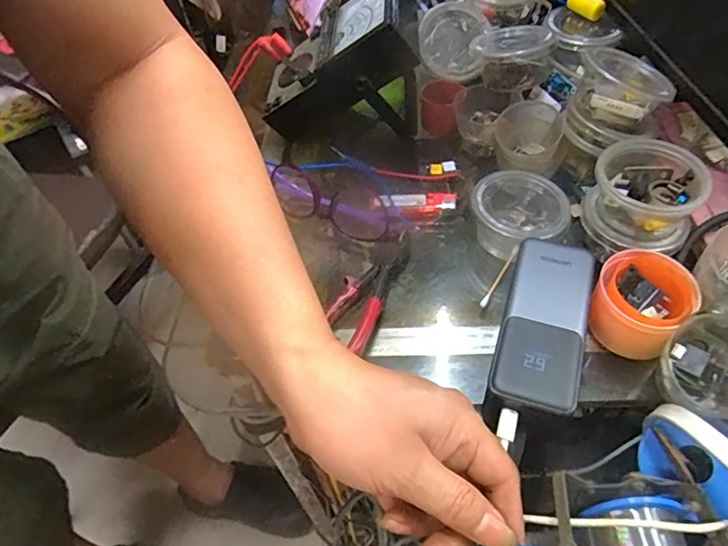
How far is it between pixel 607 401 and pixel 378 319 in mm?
174

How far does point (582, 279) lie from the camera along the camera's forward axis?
0.358 m

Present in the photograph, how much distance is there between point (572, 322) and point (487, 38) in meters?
0.313

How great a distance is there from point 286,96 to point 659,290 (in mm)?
374

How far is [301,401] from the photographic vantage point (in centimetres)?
28.3

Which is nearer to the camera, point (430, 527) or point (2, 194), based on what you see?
point (430, 527)

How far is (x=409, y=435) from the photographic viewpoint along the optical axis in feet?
0.905

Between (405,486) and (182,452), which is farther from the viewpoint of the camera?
(182,452)

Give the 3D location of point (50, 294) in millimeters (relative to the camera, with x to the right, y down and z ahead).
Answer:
(-351, 23, 626)

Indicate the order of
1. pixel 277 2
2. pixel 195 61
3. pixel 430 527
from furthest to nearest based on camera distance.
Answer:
pixel 277 2 → pixel 195 61 → pixel 430 527

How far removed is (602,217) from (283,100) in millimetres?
317

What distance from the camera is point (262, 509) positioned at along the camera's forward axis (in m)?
1.053

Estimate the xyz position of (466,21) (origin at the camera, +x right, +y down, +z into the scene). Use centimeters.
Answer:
(10.5, -25.8, 51.8)

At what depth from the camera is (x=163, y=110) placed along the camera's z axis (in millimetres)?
323

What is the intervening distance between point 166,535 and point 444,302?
37.23 inches

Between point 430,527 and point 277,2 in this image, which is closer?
point 430,527

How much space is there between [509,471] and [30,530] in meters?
0.714

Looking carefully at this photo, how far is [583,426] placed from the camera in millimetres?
485

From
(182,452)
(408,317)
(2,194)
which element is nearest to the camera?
(408,317)

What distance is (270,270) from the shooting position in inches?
12.14

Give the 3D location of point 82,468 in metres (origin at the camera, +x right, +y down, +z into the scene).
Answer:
(-0.558, 0.387, 1.133)

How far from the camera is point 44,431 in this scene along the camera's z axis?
3.714ft

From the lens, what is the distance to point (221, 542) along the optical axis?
1097 millimetres
